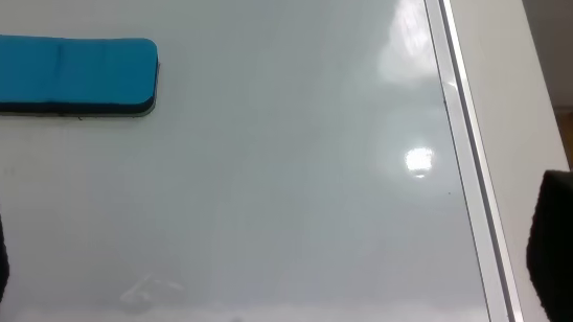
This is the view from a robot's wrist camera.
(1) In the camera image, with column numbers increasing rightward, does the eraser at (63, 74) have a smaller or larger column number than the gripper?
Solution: smaller
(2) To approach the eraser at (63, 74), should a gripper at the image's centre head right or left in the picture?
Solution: left
